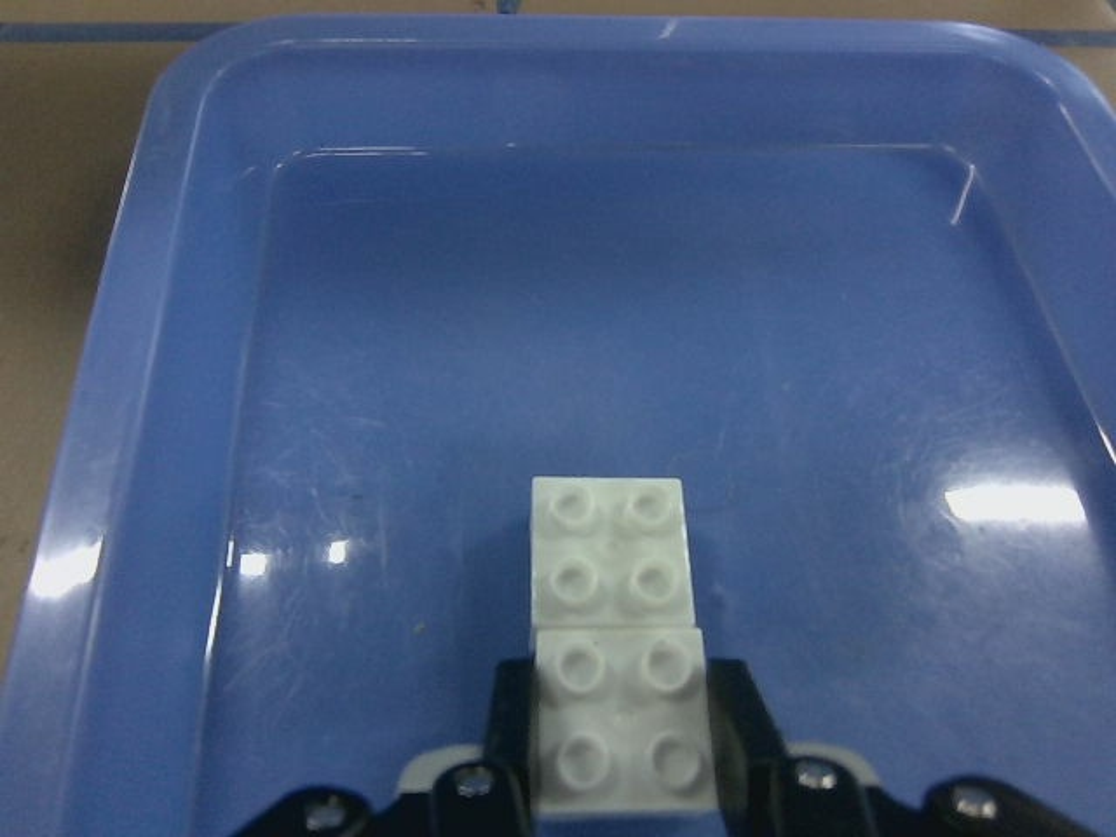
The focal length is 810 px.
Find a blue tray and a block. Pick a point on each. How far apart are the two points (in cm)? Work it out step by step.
Blue tray: at (785, 265), depth ~ 23.3 cm
Block: at (611, 557), depth ~ 16.3 cm
Offset in the image plane ~ 9.0 cm
Depth offset = 23.3 - 16.3 = 7.0 cm
Total distance = sqrt(offset in the image plane**2 + depth offset**2) = sqrt(9.0**2 + 7.0**2) = 11.4 cm
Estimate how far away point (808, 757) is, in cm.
11.6
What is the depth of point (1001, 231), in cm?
24.4
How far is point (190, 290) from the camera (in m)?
0.191
